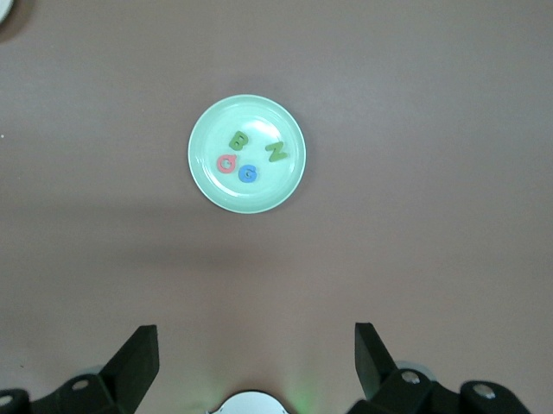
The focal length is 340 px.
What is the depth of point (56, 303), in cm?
63.4
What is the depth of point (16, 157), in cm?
58.2
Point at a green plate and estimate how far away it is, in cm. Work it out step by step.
Location: (246, 146)
Edge pixels: (247, 95), (247, 213)
Size in the image = 213 - 95 = 118 px
Real size ≈ 19.9 cm
Distance from the camera = focal length · real size / size in the image = 340 · 19.9 / 118 = 57.3 cm
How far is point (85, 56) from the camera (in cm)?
55.4
